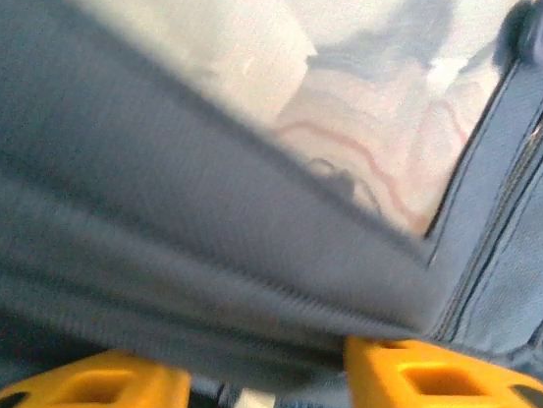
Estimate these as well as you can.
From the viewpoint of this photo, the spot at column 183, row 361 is seven centimetres away.
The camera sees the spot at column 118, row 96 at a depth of six centimetres.
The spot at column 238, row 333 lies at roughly eight centimetres from the camera.
